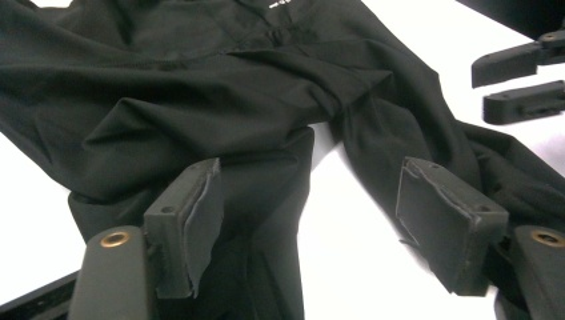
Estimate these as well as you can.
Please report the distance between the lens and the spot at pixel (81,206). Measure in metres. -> 0.140 m
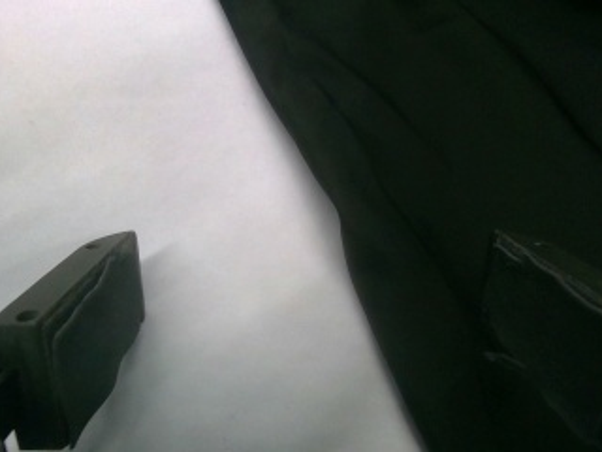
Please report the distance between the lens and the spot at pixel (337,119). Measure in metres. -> 0.113 m
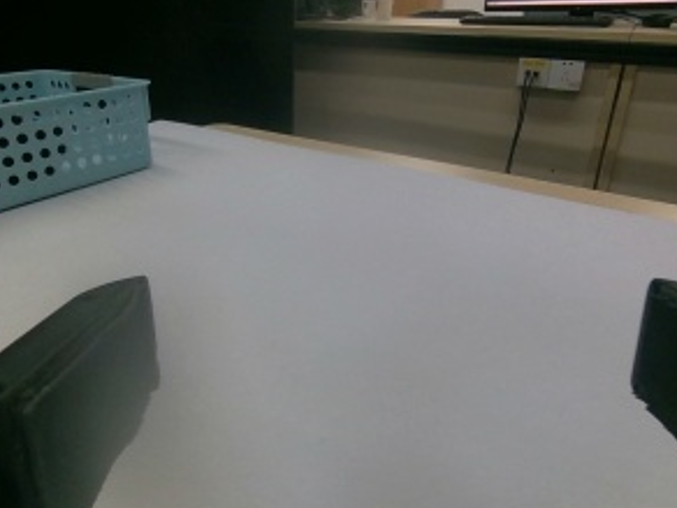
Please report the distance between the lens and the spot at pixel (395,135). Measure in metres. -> 1.674 m
